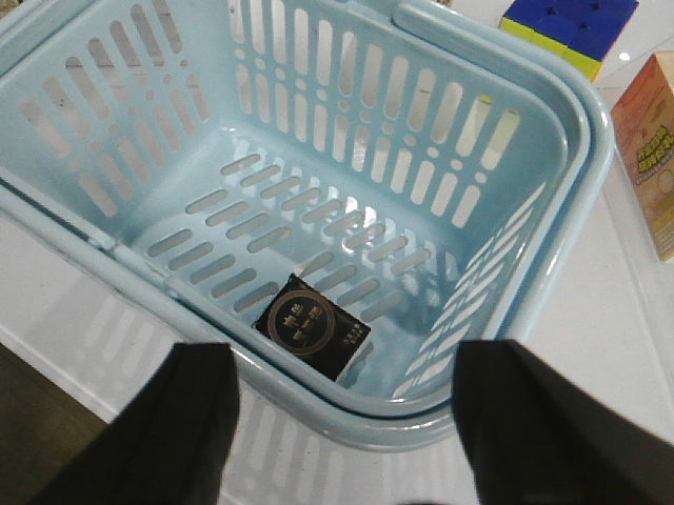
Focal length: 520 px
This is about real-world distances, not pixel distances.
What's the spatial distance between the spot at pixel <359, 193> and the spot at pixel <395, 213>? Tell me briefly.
Somewhere around 0.036 m.

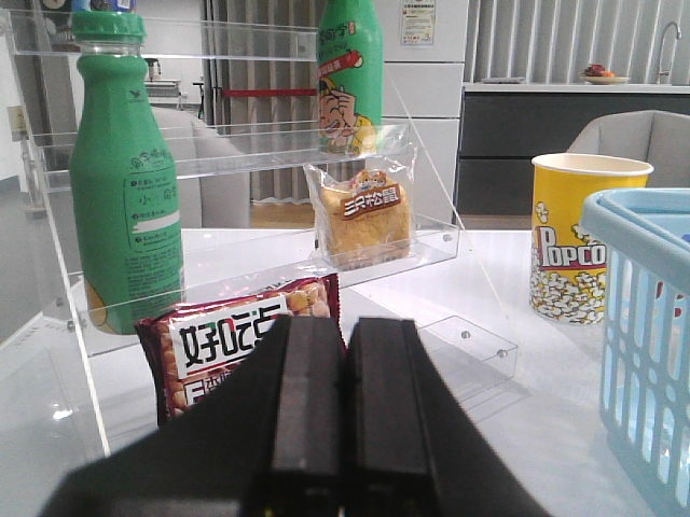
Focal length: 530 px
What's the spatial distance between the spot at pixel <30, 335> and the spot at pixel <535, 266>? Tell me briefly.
Somewhere around 0.562 m.

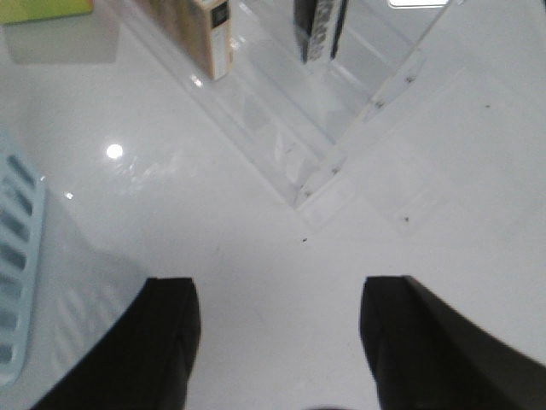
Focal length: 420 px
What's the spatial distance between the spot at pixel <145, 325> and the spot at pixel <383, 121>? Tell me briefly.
Somewhere around 0.340 m.

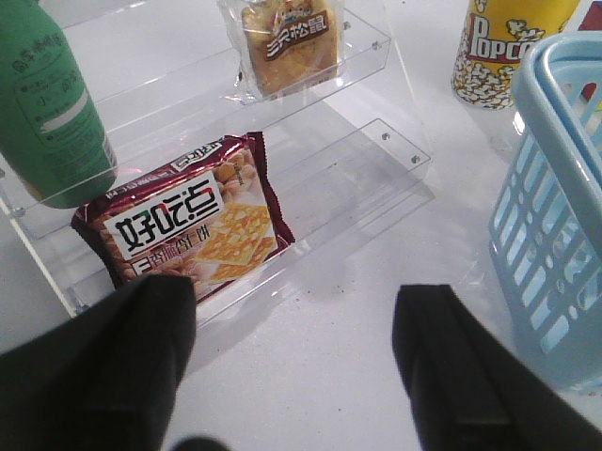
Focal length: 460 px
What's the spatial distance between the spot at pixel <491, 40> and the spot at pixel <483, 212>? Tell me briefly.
Somewhere around 0.188 m.

